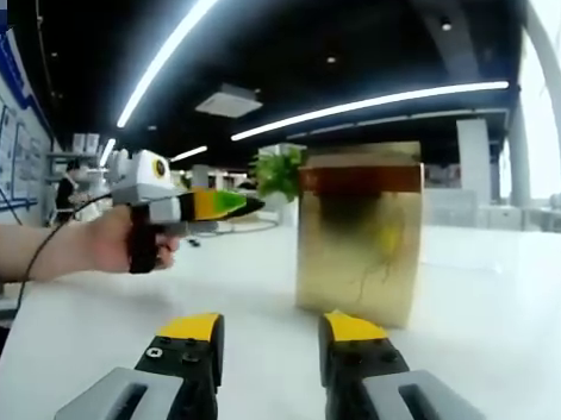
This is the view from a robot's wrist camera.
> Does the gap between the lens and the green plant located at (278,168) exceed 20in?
yes
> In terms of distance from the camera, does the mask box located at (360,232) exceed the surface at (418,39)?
no
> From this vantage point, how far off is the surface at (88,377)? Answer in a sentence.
Measured from the camera, the surface at (88,377) is 0.105m away.
